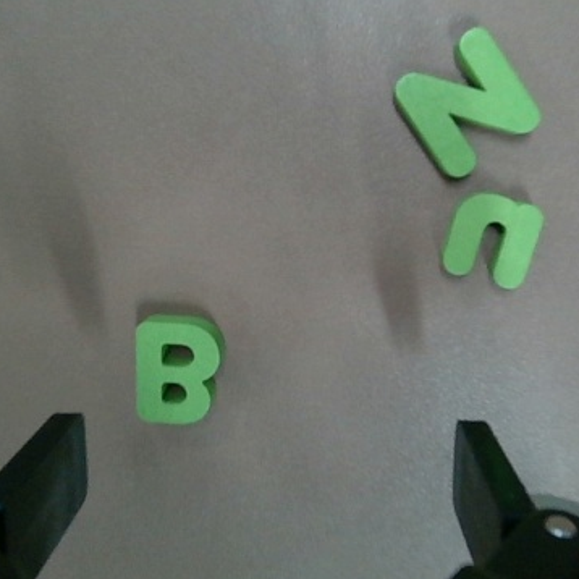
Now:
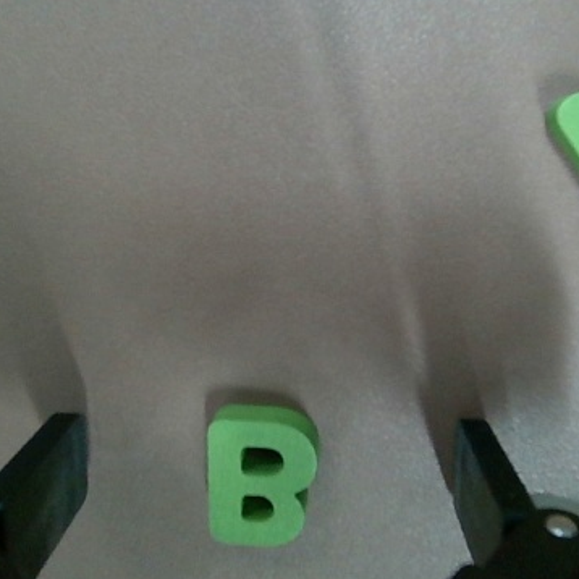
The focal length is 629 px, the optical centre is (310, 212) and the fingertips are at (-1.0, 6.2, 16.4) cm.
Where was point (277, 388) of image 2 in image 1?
[192, 302]
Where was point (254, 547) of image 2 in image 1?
[170, 424]
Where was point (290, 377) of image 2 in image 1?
[202, 292]
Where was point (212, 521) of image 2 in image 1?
[139, 404]
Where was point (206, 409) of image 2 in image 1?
[137, 317]
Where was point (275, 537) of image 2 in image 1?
[188, 416]
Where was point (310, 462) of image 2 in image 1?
[214, 356]
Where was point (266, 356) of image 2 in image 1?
[186, 275]
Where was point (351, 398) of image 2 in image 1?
[249, 308]
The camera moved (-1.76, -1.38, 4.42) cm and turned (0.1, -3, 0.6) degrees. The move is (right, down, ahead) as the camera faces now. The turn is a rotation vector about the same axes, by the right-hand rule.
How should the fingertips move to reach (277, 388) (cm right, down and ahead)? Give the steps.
In image 1: (192, 302)
Lens distortion: small
With the camera's turn undone = (192, 302) rotated by (-0.1, 3, -0.6) degrees = (227, 303)
Shift in y = 303 − 388 = -85 px
Pixels from centre = 303 − 212 = 91 px
Depth = (focal length × move down − pixels from centre × move ahead) ÷ shift = (629 × (-1.38) − 91 × 4.42) ÷ (-85) = (-868.02 − 402.22) ÷ (-85) = -1270.24 ÷ (-85) = 14.9 cm
Right of the camera = (x − centre x) × depth ÷ focal length = (277 − 310) × 14.9 ÷ 629 = -0.8 cm
Down from the camera = (y − centre y) × depth ÷ focal length = (388 − 212) × 14.9 ÷ 629 = 4.2 cm
From the fingertips = (right, down, depth) − fingertips = (-0.8, 4.2, 14.9) − (-1.0, 6.2, 16.4) = (0.2, -2.0, -1.5) cm
Between the fingers? no
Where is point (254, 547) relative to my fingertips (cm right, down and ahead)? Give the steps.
In image 1: (170, 424)
Lens distortion: small
With the camera's turn undone = (170, 424) rotated by (-0.1, 3, -0.6) degrees = (206, 424)
Shift in y = 424 − 547 = -123 px
Pixels from centre = 424 − 212 = 212 px
Depth = (focal length × move down − pixels from centre × move ahead) ÷ shift = (629 × (-1.38) − 212 × 4.42) ÷ (-123) = (-868.02 − 937.04) ÷ (-123) = -1805.06 ÷ (-123) = 14.7 cm
Right of the camera = (x − centre x) × depth ÷ focal length = (254 − 310) × 14.7 ÷ 629 = -1.3 cm
Down from the camera = (y − centre y) × depth ÷ focal length = (547 − 212) × 14.7 ÷ 629 = 7.8 cm
From the fingertips = (right, down, depth) − fingertips = (-1.3, 7.8, 14.7) − (-1.0, 6.2, 16.4) = (-0.3, 1.6, -1.7) cm
Between the fingers? maybe
